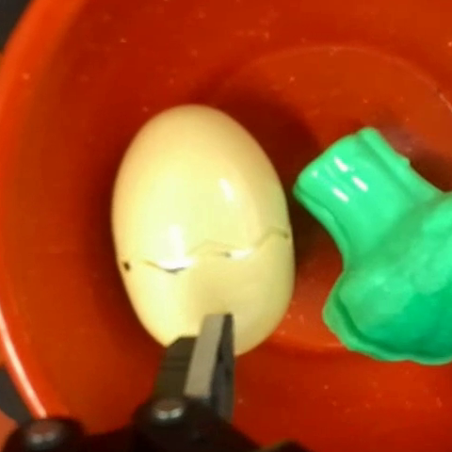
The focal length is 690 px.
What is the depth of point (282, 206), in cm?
17.5
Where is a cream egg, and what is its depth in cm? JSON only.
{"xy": [202, 238], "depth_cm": 16.3}
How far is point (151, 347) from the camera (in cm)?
18.9
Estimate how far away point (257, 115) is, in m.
0.195
